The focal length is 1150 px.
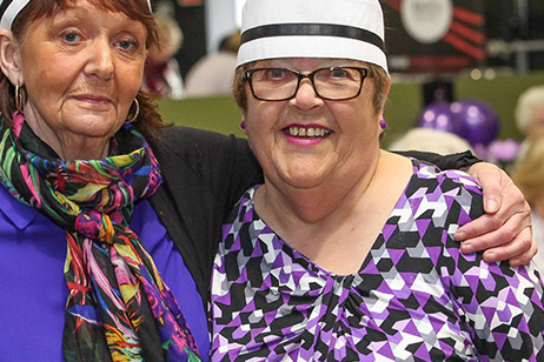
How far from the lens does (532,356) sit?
1.62 metres

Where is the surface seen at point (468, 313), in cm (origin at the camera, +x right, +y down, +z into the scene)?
(28, 19, 164)

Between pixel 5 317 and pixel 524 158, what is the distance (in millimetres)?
3346

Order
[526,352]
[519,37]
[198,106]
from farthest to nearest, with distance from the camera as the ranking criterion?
[519,37], [198,106], [526,352]

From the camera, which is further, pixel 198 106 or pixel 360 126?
pixel 198 106

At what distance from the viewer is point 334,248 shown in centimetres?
175

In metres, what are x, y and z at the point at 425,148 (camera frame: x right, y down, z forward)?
(0.47, -0.10, 3.52)

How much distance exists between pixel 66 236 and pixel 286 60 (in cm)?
43

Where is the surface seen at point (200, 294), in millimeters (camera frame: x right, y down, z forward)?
(-112, 179, 1799)

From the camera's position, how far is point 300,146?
1.71 meters

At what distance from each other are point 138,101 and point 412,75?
7182 millimetres

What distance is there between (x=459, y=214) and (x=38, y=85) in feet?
2.14

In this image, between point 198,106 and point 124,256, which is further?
point 198,106

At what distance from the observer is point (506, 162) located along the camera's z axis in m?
6.19

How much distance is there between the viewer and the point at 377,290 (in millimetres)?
1675

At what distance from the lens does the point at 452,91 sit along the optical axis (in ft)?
23.1

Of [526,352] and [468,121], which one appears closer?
[526,352]

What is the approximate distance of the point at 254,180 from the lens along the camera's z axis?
1.96 m

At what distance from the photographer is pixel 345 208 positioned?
178cm

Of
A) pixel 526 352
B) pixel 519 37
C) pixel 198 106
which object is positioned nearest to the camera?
pixel 526 352

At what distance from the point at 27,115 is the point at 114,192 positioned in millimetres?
190

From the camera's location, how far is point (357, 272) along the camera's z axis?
1.71m

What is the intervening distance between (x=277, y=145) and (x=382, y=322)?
1.01 ft
